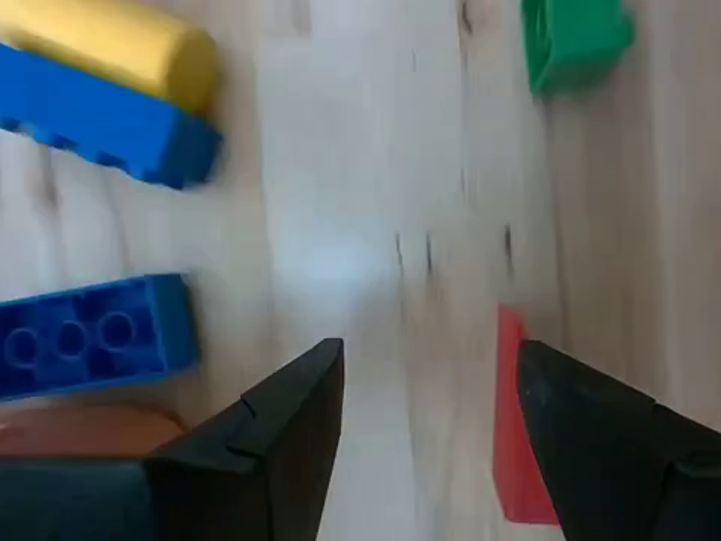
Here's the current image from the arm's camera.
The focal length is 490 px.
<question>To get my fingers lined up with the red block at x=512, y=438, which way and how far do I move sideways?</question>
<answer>right: 0.027 meters</answer>
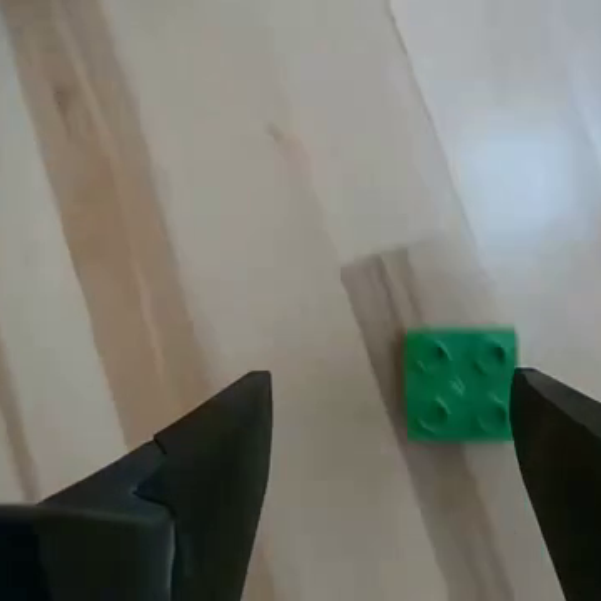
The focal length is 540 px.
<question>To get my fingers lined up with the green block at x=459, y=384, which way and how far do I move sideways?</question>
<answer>right: 0.026 meters</answer>
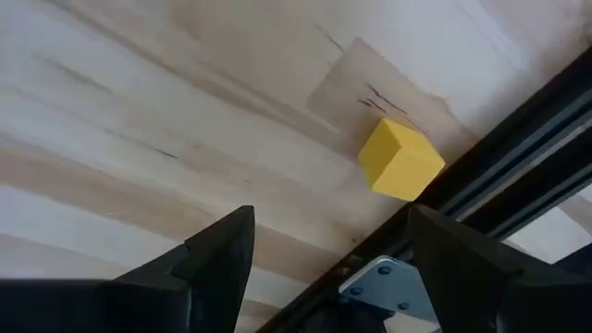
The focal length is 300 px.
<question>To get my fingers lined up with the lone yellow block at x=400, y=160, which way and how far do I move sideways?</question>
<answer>right: 0.040 meters</answer>
